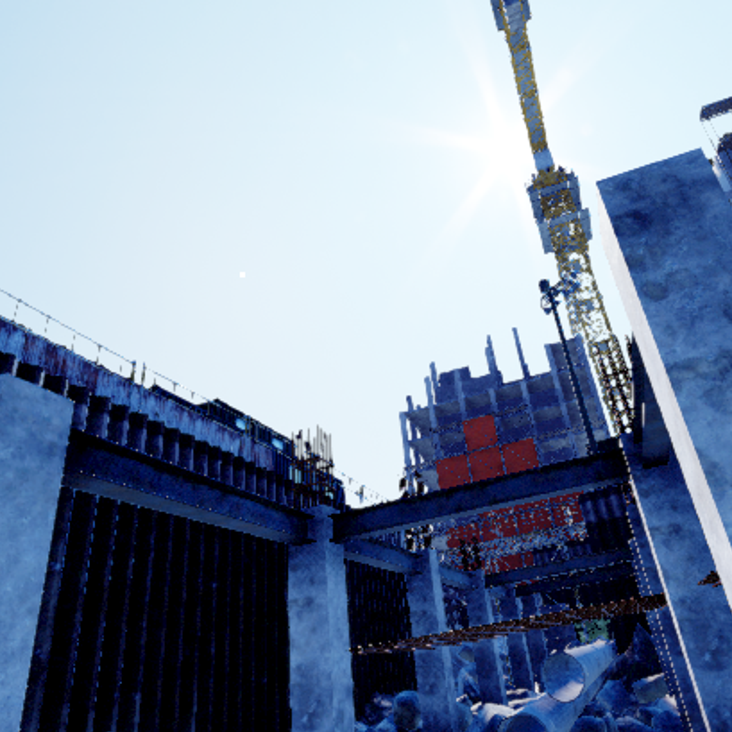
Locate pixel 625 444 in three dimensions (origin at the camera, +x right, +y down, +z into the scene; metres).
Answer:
(3.47, 1.05, 7.23)

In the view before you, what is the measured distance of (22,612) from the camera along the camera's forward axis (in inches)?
169

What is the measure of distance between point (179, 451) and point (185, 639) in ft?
12.9

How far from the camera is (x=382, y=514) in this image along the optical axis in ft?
28.1

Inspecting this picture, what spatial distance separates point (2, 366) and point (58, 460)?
643 centimetres

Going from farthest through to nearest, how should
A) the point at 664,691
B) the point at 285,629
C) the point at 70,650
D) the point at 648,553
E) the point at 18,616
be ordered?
the point at 664,691 > the point at 285,629 > the point at 648,553 > the point at 70,650 > the point at 18,616

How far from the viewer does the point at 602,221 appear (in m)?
3.39

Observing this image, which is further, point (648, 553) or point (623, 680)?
point (623, 680)

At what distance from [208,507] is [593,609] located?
517 centimetres

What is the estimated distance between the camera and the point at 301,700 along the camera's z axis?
25.3ft

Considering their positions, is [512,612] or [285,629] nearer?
[285,629]

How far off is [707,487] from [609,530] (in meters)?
22.6

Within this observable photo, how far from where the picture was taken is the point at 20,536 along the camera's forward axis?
4.42m

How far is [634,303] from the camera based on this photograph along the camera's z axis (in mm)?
3018

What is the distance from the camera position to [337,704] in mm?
7625

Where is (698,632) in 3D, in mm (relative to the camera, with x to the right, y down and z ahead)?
(3797, 3038, 6091)

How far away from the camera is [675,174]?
3.03 meters

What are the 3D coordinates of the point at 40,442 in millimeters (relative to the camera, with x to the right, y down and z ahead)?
(-2441, 588, 4763)

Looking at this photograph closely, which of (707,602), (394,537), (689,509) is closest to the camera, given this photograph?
(707,602)

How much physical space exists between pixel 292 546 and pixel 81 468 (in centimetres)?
399

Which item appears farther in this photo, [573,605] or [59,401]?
[573,605]

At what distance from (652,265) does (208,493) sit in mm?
5538

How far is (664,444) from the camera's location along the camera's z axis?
20.2 feet
